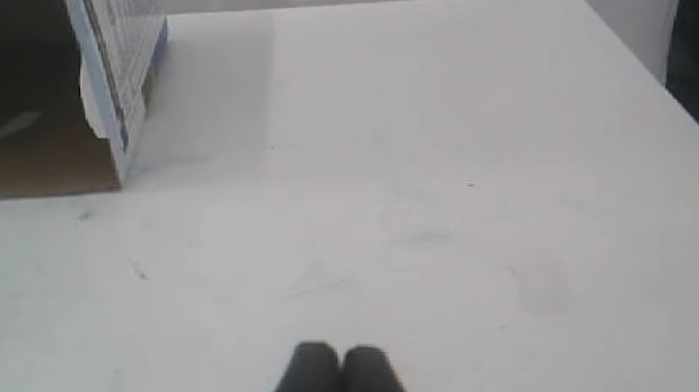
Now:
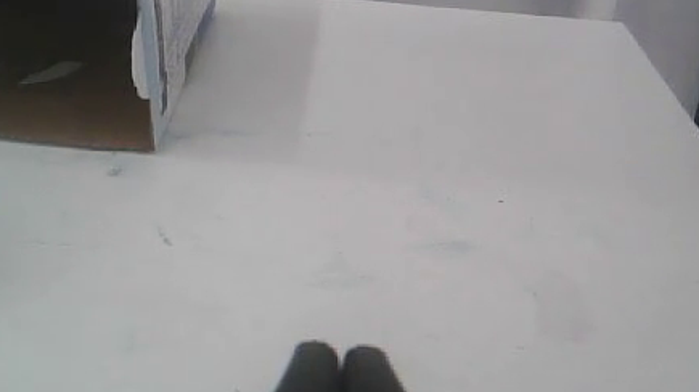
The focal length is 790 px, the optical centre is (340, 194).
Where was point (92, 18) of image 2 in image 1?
[47, 66]
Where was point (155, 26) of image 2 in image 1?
[101, 65]
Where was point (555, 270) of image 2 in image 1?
[531, 245]
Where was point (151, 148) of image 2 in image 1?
[118, 186]
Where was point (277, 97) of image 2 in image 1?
[239, 115]
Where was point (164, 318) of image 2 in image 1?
[147, 353]
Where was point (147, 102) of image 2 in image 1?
[105, 140]
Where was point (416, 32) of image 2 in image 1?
[371, 31]
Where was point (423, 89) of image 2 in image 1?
[383, 85]
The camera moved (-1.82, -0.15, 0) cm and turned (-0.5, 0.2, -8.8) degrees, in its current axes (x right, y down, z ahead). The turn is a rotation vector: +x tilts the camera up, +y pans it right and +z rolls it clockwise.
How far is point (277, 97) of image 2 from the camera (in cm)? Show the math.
In image 1: (239, 115)
Lens distortion: small
Without the rotation = (239, 115) rotated by (0.5, -0.2, 8.8) degrees = (250, 93)
Shift in x = 250 - 277 = -27 px
Pixels from centre = 250 - 340 = -90 px
Depth = (focal length * move right - pixels from centre * move ahead) / shift = (790 * (-1.82) - (-90) * 0) / (-27) = (-1437.8 - 0) / (-27) = -1437.8 / (-27) = 53.3 cm
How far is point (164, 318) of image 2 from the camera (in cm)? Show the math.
In image 1: (147, 353)
Lens distortion: small
Without the rotation = (147, 353) rotated by (0.5, -0.2, 8.8) degrees = (123, 314)
Shift in x = 123 - 164 = -41 px
Pixels from centre = 123 - 340 = -217 px
Depth = (focal length * move right - pixels from centre * move ahead) / shift = (790 * (-1.82) - (-217) * 0) / (-41) = (-1437.8 - 0) / (-41) = -1437.8 / (-41) = 35.1 cm
